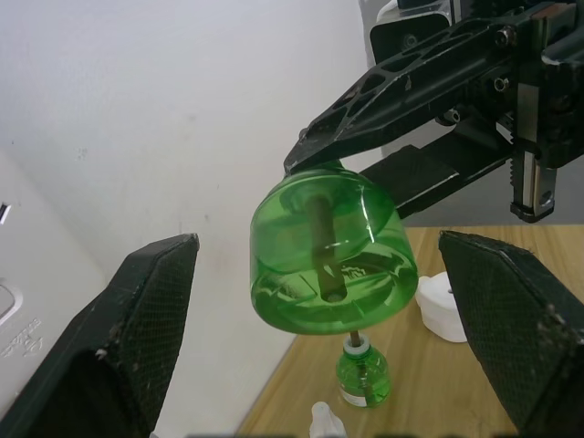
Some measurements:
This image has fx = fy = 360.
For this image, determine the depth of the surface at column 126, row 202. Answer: ~241 mm
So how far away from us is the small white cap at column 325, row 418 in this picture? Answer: ~261 mm
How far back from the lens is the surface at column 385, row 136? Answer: ~103 mm
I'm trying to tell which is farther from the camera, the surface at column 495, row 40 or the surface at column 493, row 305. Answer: the surface at column 495, row 40
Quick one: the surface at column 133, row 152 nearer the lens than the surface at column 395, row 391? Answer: yes
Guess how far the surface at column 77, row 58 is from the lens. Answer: ~215 mm
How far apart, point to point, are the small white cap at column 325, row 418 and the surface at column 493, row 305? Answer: ~226 mm
